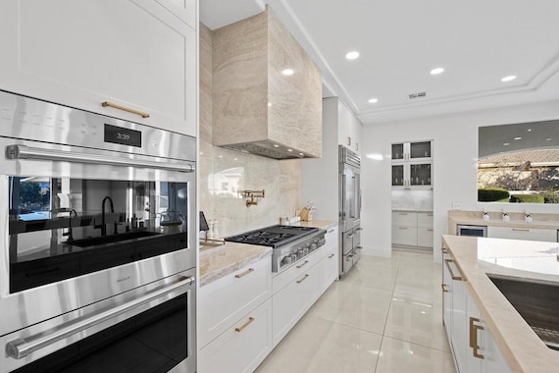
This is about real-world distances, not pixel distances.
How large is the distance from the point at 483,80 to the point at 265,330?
13.5 ft

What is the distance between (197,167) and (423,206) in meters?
5.90

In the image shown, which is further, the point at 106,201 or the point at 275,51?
the point at 275,51

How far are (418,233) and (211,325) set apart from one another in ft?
17.7

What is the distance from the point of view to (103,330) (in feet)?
3.08

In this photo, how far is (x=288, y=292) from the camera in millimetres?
2255

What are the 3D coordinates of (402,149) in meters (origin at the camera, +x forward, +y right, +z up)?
(5.63, 2.70, 0.81)

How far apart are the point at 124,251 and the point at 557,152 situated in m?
5.96

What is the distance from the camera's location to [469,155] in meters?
4.63

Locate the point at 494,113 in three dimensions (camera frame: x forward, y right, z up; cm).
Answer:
(447, 376, 127)

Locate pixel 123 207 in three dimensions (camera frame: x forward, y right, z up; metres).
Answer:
(1.02, -0.62, -0.08)

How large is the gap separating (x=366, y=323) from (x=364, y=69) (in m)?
2.89

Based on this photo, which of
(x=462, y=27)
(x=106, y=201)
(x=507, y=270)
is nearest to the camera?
(x=106, y=201)

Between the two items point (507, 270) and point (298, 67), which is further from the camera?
point (298, 67)

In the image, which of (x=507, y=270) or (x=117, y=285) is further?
(x=507, y=270)

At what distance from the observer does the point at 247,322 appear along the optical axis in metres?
1.68

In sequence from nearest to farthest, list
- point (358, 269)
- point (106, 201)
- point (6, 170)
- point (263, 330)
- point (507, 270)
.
point (6, 170) < point (106, 201) < point (507, 270) < point (263, 330) < point (358, 269)

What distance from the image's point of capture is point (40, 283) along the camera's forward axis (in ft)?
2.59

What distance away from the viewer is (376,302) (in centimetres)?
303

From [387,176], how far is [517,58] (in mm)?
2638

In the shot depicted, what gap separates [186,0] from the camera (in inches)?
49.0

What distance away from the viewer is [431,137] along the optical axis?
16.1 feet

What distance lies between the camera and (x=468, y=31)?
7.96ft
